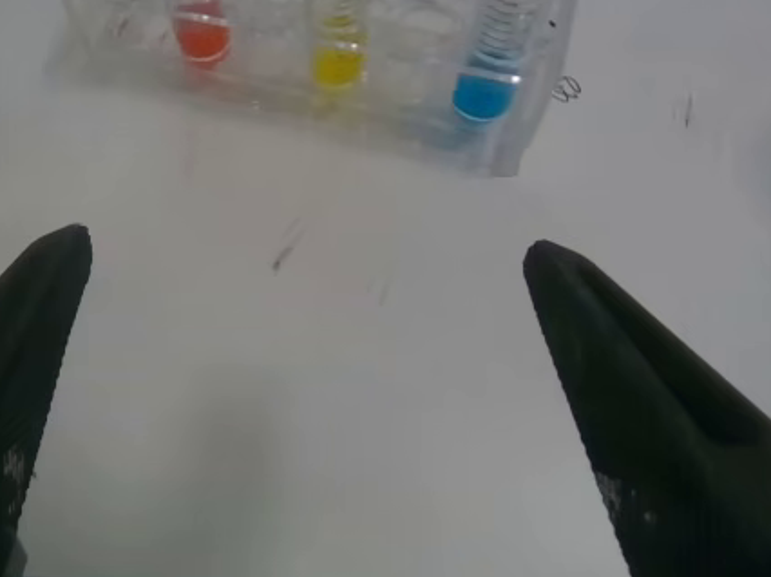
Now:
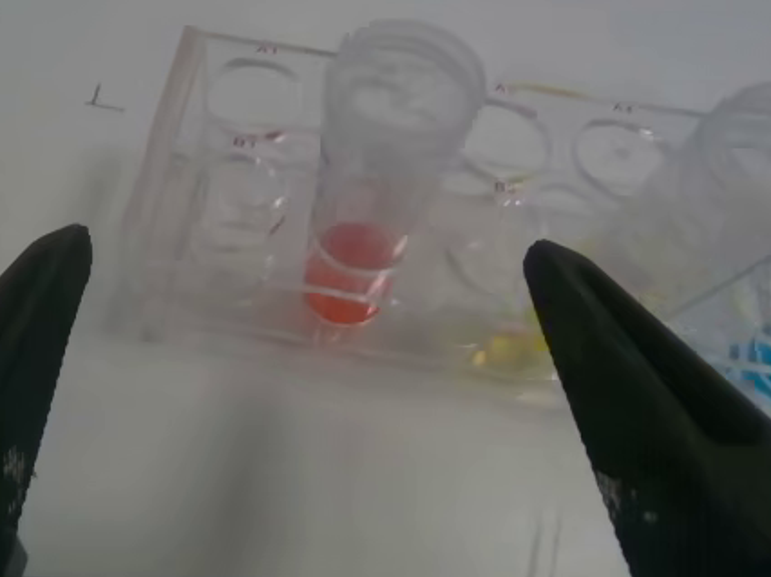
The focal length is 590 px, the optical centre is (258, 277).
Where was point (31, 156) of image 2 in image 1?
out of view
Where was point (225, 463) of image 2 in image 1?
[123, 159]
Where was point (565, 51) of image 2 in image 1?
out of view
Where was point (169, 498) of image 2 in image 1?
[88, 174]
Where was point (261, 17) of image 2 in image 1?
out of view
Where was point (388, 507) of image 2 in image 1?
[212, 187]
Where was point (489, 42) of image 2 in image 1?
out of view
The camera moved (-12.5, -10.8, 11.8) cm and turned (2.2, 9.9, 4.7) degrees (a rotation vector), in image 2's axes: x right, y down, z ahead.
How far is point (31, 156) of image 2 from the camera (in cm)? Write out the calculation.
Same point in image 1: out of view, so can't triangulate
Depth ≈ 24.8 cm
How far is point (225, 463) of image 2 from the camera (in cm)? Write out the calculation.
Same point in image 1: (123, 159)
Lens distortion: small
Corrected for the turn = (123, 159) rotated by (-2.2, -9.9, -4.7) degrees = (3, 193)
Disparity in y = 193 − 463 = -270 px
Pixels from centre = 193 − 277 = -84 px
Depth = (focal length × move down − pixels from centre × move ahead) ÷ disparity = (590 × (-10.8) − (-84) × 11.8) ÷ (-270) = (-6372 − (-991.2)) ÷ (-270) = -5380.8 ÷ (-270) = 19.9 cm
